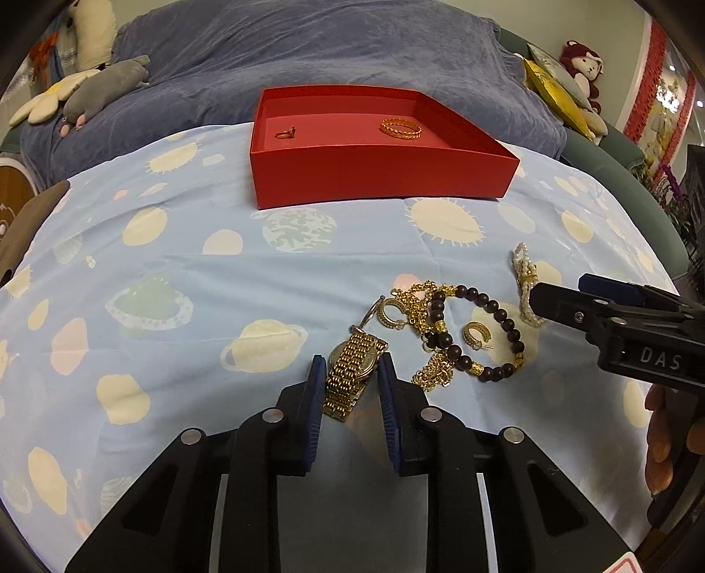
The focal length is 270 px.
> Looking at this photo, what's the depth of point (177, 276)?
[1] 8.5 cm
[2] 14.9 cm
2
> What's the range from the camera to point (435, 107)?
[1] 21.1 cm
[2] 45.6 cm
[3] 67.1 cm
[4] 31.0 cm
4
> distance camera point (305, 525)
[1] 14.9 cm
[2] 8.4 cm
[3] 26.3 cm
2
> Can you tell me which is farther away, point (387, 303) or point (413, 157)?
[1] point (387, 303)
[2] point (413, 157)
2
> In this picture, how far from the camera is point (354, 168)?
[1] 26.4 cm
[2] 18.7 cm
2
> How far is point (504, 236) from where the picture was taken?
[1] 31.1 cm
[2] 21.2 cm
[3] 9.8 cm
[4] 14.4 cm
2
